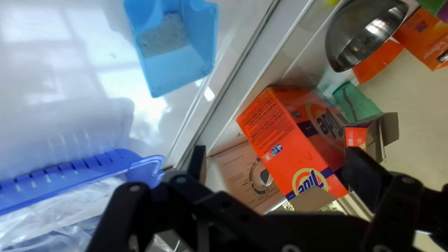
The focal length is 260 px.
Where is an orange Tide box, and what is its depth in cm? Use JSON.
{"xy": [290, 140], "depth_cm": 43.4}
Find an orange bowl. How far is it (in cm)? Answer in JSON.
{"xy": [378, 63], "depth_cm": 59.7}
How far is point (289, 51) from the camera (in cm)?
39.1
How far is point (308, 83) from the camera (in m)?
0.566
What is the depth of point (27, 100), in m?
0.204
